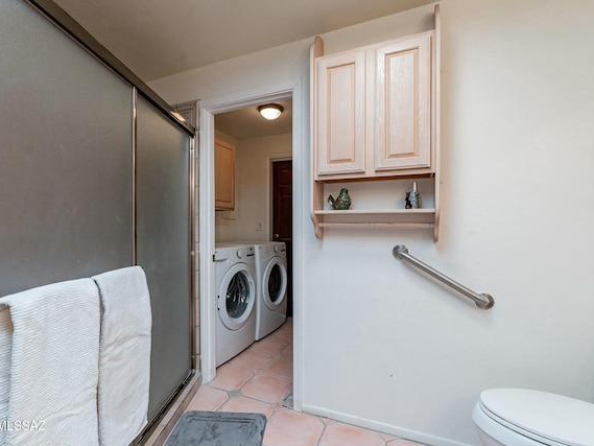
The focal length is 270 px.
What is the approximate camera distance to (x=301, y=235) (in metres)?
1.65

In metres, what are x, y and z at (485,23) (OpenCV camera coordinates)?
(0.91, -0.96, 1.32)

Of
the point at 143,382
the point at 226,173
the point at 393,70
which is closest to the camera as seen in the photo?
the point at 143,382

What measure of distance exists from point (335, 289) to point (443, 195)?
30.1 inches

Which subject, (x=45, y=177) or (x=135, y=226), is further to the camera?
(x=135, y=226)

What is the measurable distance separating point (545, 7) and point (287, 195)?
8.60 feet

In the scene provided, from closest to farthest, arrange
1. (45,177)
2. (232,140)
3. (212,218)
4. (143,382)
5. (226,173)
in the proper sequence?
(45,177) < (143,382) < (212,218) < (226,173) < (232,140)

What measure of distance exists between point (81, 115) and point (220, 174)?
71.6 inches

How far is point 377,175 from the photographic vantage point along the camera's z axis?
1381 millimetres

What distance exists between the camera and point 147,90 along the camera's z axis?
1.33 meters

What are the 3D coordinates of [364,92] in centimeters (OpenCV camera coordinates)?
(34, -67, 138)

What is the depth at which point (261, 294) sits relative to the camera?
2.58 metres

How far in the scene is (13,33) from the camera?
0.71m

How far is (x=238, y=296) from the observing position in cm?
245

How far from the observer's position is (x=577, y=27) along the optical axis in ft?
3.96

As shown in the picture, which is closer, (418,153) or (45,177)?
(45,177)

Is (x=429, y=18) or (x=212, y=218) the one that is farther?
(x=212, y=218)

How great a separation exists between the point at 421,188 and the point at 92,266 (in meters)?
1.54

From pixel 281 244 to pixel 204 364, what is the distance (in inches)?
56.9

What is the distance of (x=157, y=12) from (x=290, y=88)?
2.62ft

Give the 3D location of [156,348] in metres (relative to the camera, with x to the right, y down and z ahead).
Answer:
(-0.76, 0.67, 1.41)

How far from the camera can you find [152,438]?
131 cm

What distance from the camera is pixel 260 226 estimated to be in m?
3.45
